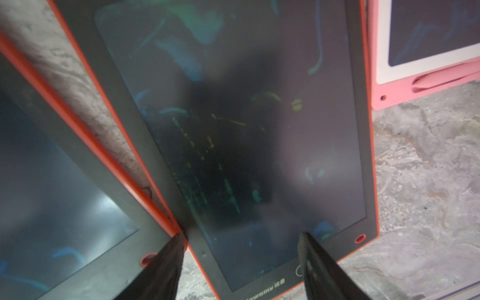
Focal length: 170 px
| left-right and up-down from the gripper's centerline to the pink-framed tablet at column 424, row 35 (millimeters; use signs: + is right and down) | [118, -100] |
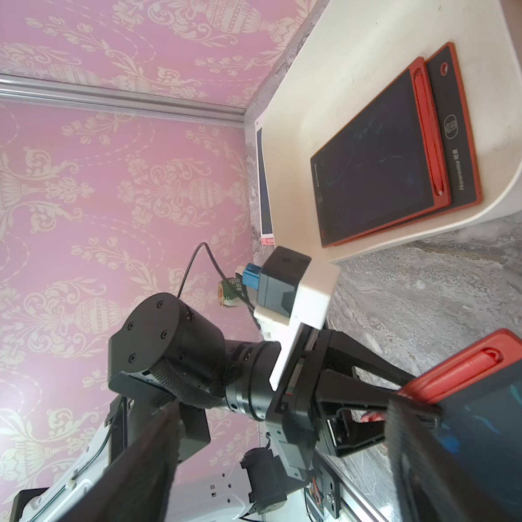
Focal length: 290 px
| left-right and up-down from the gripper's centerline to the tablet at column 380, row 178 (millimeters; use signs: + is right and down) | [117, -9] |
